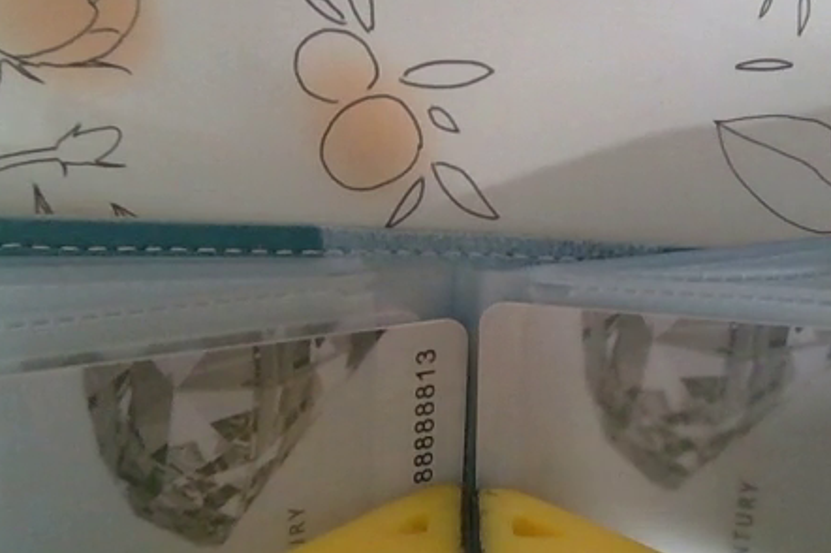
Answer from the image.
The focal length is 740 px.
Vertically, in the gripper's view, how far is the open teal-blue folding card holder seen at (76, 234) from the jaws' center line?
Up 1.4 inches
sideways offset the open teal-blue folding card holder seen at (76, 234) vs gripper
Left 1.9 inches
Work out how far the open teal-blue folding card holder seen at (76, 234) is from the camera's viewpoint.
About 3.5 inches
